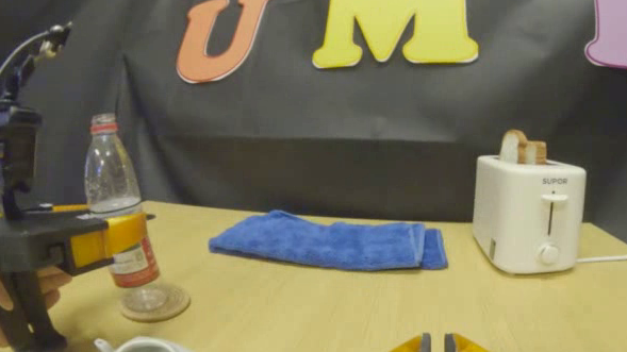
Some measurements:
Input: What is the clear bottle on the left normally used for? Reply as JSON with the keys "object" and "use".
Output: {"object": "bottle", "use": "holding drinks"}
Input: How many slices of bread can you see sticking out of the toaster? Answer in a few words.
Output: Two slices
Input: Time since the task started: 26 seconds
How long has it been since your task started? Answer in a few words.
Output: 26 seconds
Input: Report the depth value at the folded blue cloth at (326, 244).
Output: 54.7 centimetres
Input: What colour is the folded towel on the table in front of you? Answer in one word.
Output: Blue
